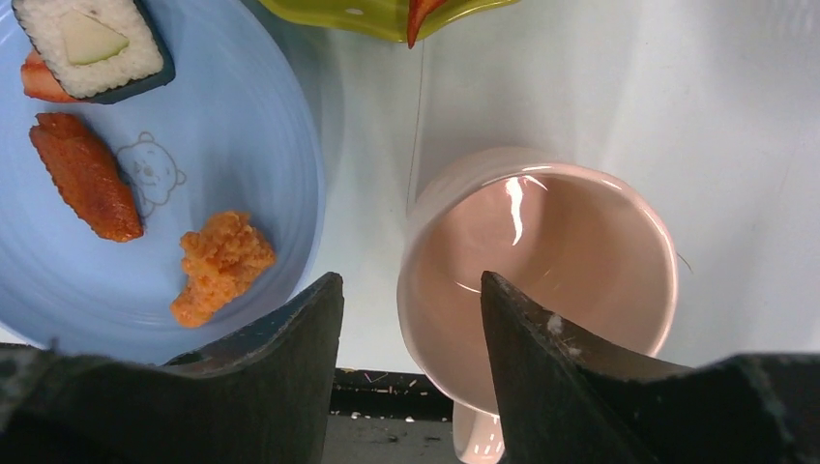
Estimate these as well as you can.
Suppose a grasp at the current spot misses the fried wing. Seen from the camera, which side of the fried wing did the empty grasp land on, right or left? Right
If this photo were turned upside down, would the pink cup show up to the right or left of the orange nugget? Left
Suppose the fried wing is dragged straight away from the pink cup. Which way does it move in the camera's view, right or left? Left
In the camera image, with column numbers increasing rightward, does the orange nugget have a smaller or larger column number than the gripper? Smaller
